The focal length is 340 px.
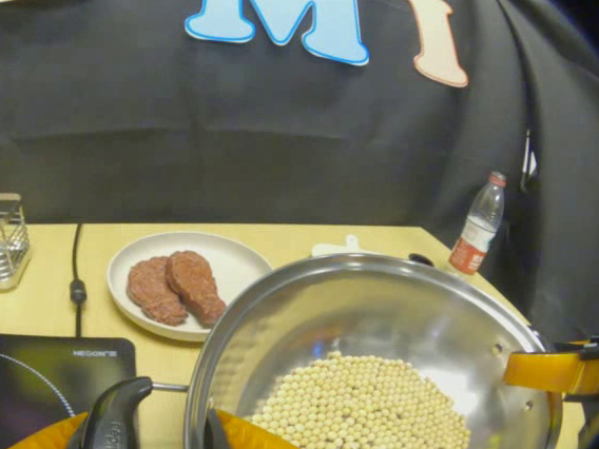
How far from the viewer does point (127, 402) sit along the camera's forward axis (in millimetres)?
98

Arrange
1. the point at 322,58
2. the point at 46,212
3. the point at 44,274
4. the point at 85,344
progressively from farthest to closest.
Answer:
1. the point at 322,58
2. the point at 46,212
3. the point at 44,274
4. the point at 85,344

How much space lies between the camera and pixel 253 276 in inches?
17.57

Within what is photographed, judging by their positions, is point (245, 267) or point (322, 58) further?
point (322, 58)

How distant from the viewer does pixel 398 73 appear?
2.211ft

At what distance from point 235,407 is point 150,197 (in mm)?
494

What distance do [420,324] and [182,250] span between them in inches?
13.43

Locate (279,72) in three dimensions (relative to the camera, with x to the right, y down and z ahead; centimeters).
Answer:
(-0.9, -31.2, 56.8)

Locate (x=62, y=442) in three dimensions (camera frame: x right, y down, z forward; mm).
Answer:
(-71, 87, 71)

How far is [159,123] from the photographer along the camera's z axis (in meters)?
0.510

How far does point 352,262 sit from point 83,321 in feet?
0.947

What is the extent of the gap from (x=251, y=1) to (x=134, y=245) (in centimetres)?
52.1

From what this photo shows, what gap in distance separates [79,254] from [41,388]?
1.002 ft

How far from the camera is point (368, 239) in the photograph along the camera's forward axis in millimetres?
694

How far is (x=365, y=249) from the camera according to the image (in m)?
0.642

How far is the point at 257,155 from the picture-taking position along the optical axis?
621mm

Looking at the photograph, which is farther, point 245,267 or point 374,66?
point 374,66

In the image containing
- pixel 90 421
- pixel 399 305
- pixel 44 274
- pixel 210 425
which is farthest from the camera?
pixel 44 274

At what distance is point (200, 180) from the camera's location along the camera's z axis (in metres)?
0.592

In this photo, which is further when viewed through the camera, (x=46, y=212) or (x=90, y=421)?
(x=46, y=212)

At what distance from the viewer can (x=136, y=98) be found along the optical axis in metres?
0.471

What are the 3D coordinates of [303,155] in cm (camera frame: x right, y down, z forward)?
(1.4, -15.2, 66.0)

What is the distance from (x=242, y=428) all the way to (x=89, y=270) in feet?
1.244
